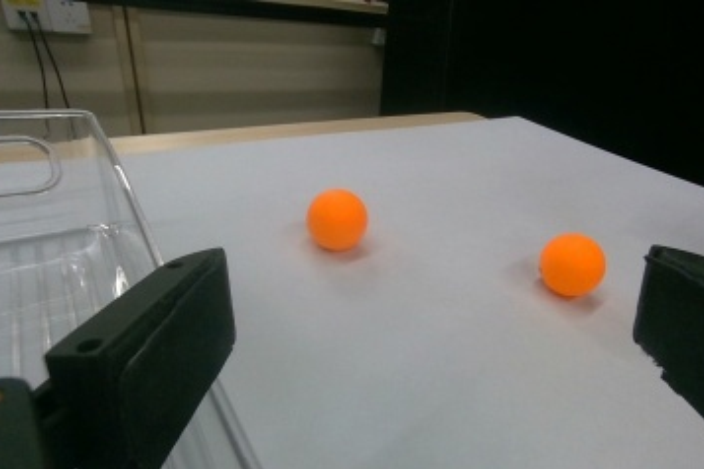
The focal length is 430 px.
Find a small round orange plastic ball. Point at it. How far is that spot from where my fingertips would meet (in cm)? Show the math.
Where the fingertips would meet: pixel (427, 265), depth ≈ 11.4 cm
Small round orange plastic ball: pixel (572, 261), depth ≈ 25.7 cm
Ahead = object depth - fingertip depth = 25.7 - 11.4 = 14.3 cm
Right of the fingertips ≈ 10.0 cm
Down from the fingertips ≈ 0.7 cm
Total distance = √(ahead² + right² + down²) = √(14.3² + 10.0² + 0.7²) = 17.5 cm
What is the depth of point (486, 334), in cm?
23.8
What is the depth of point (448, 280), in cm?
27.5
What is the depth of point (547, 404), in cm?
20.1
